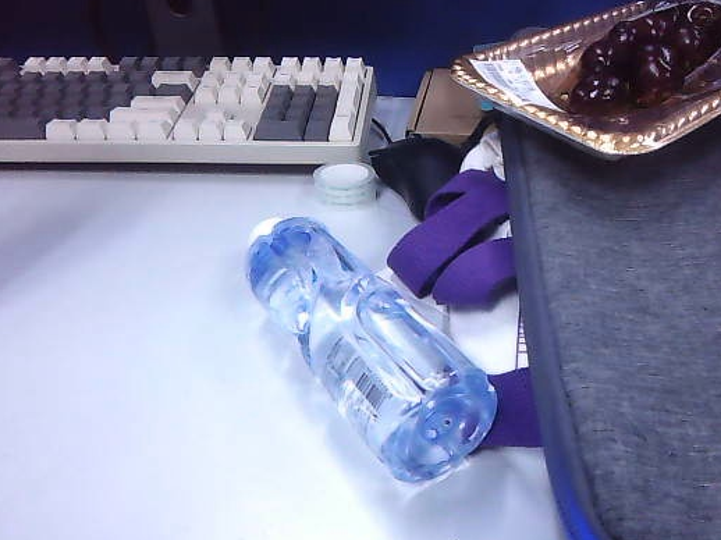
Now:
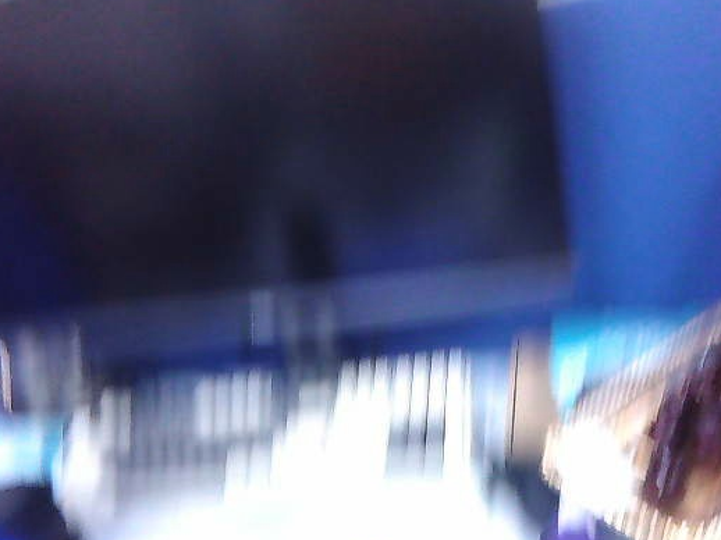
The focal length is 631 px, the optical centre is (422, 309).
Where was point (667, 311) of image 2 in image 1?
hidden
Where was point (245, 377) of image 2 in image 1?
[96, 54]
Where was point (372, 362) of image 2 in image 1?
[258, 55]
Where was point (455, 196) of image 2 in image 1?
out of view
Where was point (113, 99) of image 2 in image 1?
out of view
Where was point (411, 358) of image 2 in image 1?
[306, 57]
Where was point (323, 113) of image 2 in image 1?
out of view
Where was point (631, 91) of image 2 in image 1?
out of view
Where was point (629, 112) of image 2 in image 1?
out of view
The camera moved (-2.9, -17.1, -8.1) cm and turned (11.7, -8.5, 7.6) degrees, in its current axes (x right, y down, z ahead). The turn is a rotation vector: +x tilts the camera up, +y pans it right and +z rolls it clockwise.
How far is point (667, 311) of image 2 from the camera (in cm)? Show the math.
In image 1: hidden, so can't triangulate
Depth by eye ≈ 71.8 cm
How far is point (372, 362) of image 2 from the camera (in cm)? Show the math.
In image 1: (258, 55)
Lens distortion: small
Corrected for the turn = (258, 55) rotated by (-11.7, 8.5, -7.6) degrees = (340, 216)
Parallax in y = 216 - 362 = -146 px
Pixels from centre = 216 - 309 = -93 px
Depth = (focal length × move down - pixels from centre × move ahead) / parallax = (631 × (-17.1) - (-93) × (-8.1)) / (-146) = (-10790.1 - 753.3) / (-146) = -11543.4 / (-146) = 79.1 cm
